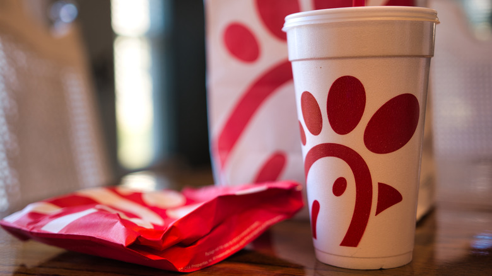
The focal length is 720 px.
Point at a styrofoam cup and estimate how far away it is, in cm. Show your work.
Location: (363, 127)
Opposite edges: (361, 8), (363, 267)
Apparent span = √((363 - 361)² + (267 - 8)²) = 259 px
Real span ≈ 16.7 cm
Depth = focal length × real span / apparent span = 720 × 16.7 / 259 = 46.4 cm
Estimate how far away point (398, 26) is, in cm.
45.4
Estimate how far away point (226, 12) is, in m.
0.653
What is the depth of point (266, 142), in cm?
63.4
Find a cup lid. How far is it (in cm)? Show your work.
Location: (360, 14)
Opposite edges: (286, 18), (436, 12)
Apparent span = √((436 - 286)² + (18 - 12)²) = 150 px
Real span ≈ 9.5 cm
Depth = focal length × real span / apparent span = 720 × 9.5 / 150 = 45.6 cm
